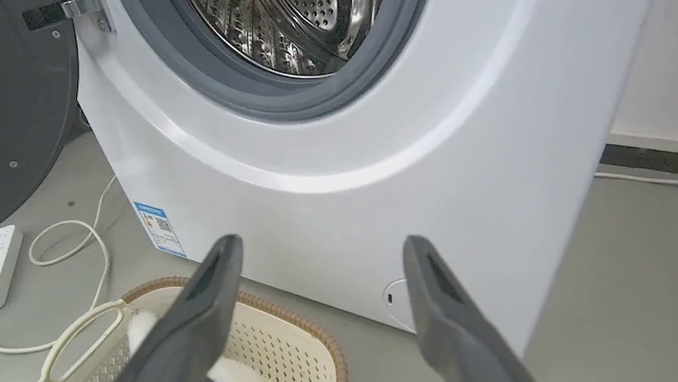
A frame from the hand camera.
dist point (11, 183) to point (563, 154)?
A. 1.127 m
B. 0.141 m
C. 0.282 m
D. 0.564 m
D.
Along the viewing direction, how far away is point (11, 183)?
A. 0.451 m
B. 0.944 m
A.
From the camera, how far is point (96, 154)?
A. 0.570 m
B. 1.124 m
B.
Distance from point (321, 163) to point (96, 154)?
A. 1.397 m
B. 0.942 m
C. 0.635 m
B.
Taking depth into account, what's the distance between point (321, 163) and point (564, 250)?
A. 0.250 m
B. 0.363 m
A.
